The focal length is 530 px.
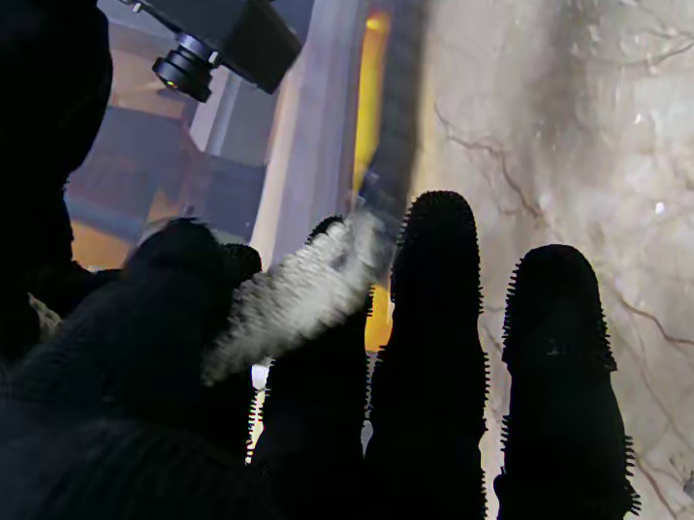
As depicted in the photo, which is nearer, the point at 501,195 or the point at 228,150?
the point at 501,195

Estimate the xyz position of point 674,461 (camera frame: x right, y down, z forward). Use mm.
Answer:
(120, 74, 212)

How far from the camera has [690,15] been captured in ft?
0.787

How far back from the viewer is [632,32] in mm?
277

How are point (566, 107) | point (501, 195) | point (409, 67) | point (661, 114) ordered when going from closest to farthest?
point (661, 114) → point (566, 107) → point (501, 195) → point (409, 67)

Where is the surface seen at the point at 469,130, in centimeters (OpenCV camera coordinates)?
(10.5, -11.4, 47.6)

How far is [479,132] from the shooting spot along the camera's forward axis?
45.4 centimetres

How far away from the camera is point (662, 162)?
0.798 ft

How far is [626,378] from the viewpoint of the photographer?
24.3 cm

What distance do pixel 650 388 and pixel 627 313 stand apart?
0.115 ft

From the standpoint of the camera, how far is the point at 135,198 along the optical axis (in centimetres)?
55.1

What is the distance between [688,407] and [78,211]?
517 millimetres

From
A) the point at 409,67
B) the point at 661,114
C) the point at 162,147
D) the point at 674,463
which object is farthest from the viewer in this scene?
the point at 409,67

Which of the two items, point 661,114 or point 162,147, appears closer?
point 661,114

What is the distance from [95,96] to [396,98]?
663mm

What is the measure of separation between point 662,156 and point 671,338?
79 mm

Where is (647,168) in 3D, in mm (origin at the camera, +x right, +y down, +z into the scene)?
(133, -41, 251)

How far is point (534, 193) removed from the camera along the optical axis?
346 mm

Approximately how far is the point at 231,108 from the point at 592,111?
0.484 metres

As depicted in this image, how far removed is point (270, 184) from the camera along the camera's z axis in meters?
0.624

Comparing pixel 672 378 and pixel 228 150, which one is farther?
pixel 228 150

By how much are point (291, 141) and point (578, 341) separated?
1.984ft

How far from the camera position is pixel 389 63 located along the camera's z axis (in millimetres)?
822
